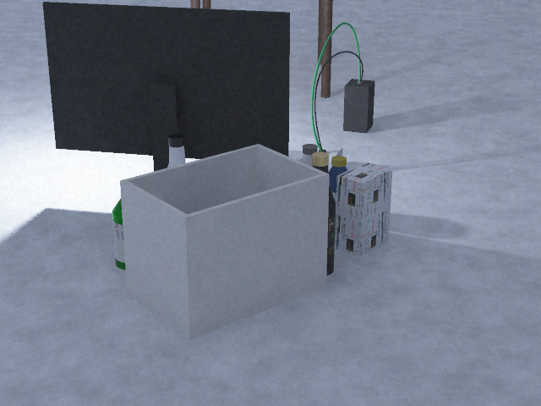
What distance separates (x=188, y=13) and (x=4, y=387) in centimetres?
84.0

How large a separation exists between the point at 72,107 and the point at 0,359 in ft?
2.268

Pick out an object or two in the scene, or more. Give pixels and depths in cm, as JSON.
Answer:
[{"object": "monitor", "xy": [167, 79], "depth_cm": 197.5}]

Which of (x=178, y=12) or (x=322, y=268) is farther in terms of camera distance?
(x=178, y=12)

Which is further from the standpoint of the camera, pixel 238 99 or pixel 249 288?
pixel 238 99

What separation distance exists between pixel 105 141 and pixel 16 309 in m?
0.509

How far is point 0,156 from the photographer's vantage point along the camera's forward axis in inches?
93.33

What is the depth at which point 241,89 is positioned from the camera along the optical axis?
76.84 inches

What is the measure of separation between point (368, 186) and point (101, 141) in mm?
611

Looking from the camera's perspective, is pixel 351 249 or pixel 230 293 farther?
pixel 351 249

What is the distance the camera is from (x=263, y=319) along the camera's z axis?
5.376 ft

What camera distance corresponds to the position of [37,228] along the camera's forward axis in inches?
77.89

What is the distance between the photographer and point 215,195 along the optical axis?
1.766 metres

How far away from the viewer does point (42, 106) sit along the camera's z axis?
2.750 metres

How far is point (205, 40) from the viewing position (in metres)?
1.926

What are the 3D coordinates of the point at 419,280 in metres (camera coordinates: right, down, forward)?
(0.276, 0.143, 1.771)

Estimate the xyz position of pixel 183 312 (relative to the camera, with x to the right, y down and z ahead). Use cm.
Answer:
(-14.4, 18.0, 157.1)

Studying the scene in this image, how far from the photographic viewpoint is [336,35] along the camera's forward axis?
11.741ft
